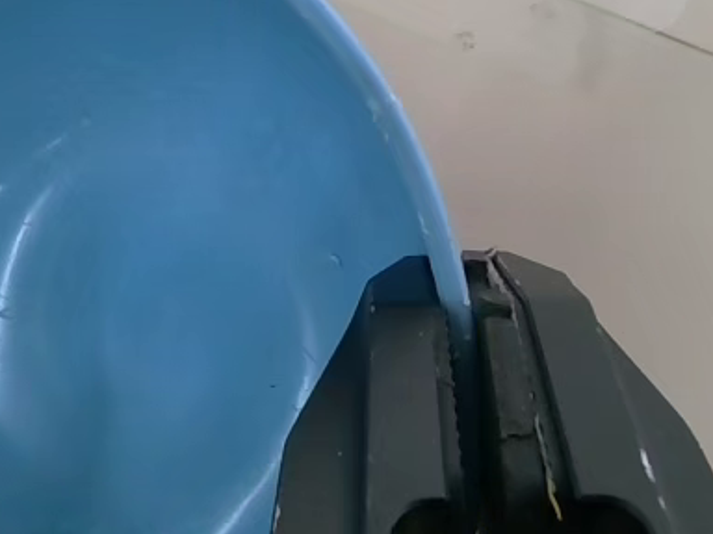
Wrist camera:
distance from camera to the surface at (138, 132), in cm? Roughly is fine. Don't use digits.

thirteen centimetres

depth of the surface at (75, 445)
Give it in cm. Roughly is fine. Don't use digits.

fourteen centimetres

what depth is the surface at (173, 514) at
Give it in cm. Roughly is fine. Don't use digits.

thirteen centimetres

